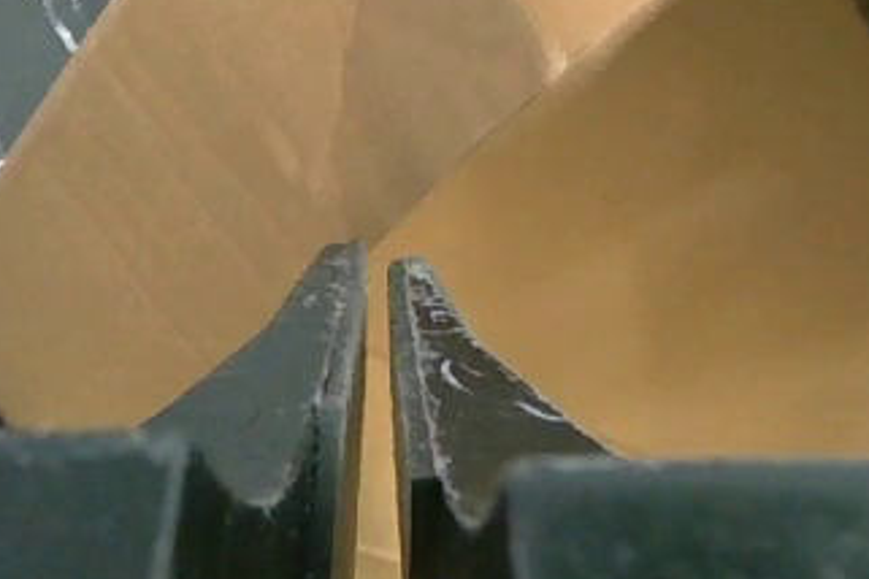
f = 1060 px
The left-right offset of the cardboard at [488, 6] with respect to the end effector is 13 millimeters to the right.
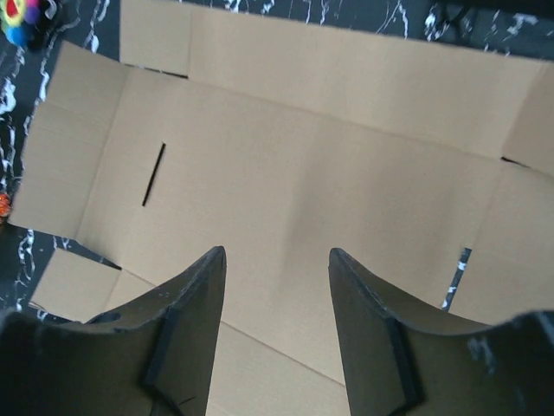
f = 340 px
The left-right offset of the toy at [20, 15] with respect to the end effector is 272 millimeters to the left.
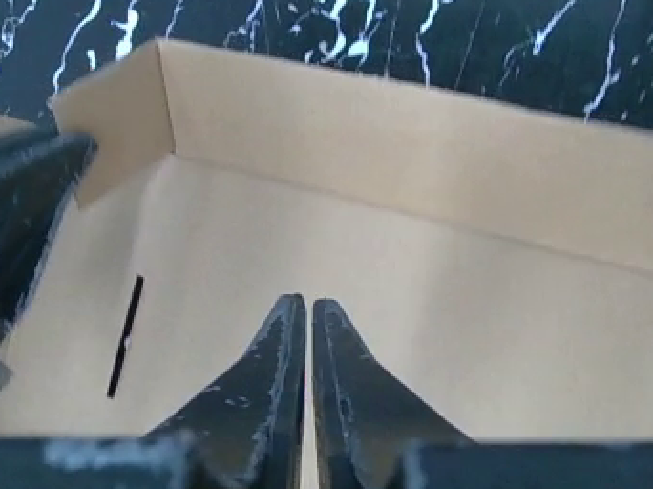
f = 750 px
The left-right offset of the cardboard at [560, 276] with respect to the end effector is 80 millimeters to the right.
